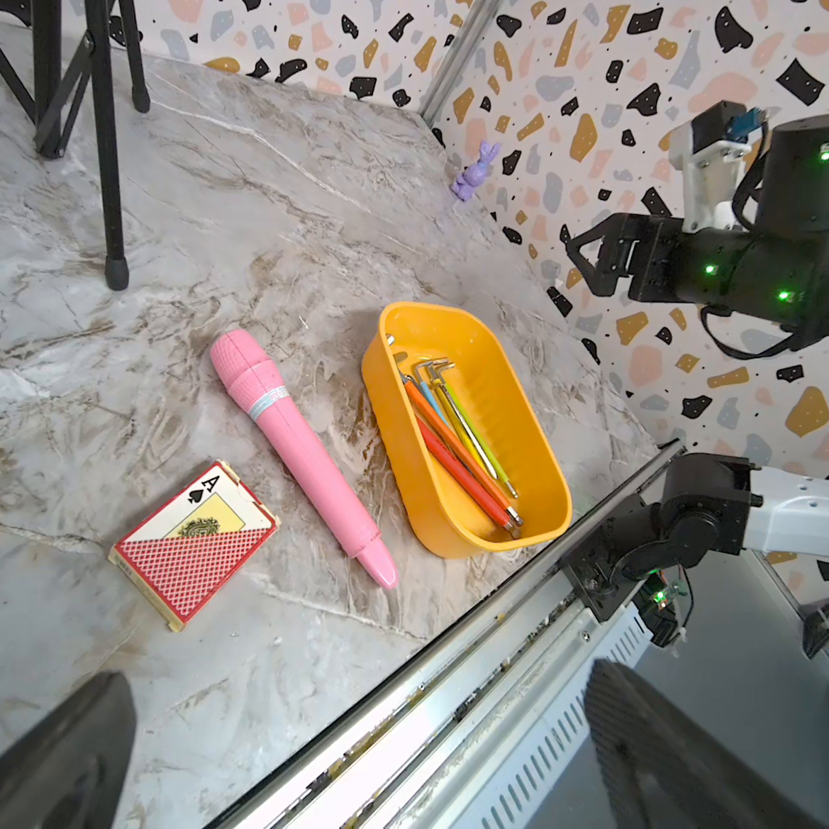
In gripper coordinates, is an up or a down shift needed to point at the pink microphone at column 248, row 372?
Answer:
down
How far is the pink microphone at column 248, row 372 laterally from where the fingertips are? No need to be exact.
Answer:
9 centimeters to the left
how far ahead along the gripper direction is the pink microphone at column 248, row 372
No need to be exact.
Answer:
around 28 centimeters
